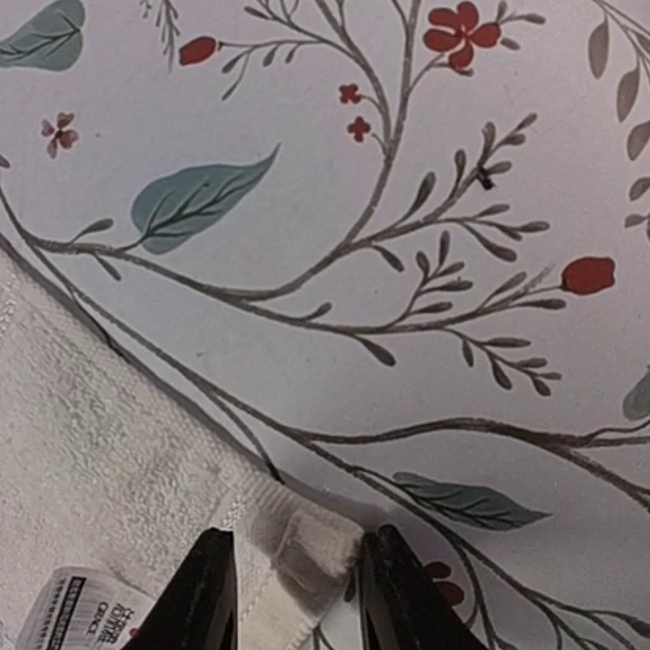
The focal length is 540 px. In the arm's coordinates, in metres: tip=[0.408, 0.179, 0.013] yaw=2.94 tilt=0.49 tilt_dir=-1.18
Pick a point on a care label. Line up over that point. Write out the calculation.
Care label: at (84, 608)
Spot straight below the gripper: (305, 537)
Offset right in the picture ≈ -0.056 m
Offset up in the picture ≈ -0.030 m
Picture right, in the arm's axes = (cos(yaw), sin(yaw)) = (cos(2.94), sin(2.94)) = (-0.980, 0.200)
Picture up, in the arm's axes = (-sin(yaw), cos(yaw)) = (-0.200, -0.980)
Move = offset right × picture right + offset up × picture up = -0.056 × (-0.980, 0.200) + (-0.030) × (-0.200, -0.980) = (0.061, 0.018) m
Goal = tip + move = (0.408, 0.179) + (0.061, 0.018) = (0.469, 0.197) m
Distance to move = √(0.061² + 0.018²) = 0.064 m
Lined up before the move (within 0.02 m)? 0.064 ≥ 0.02, so no
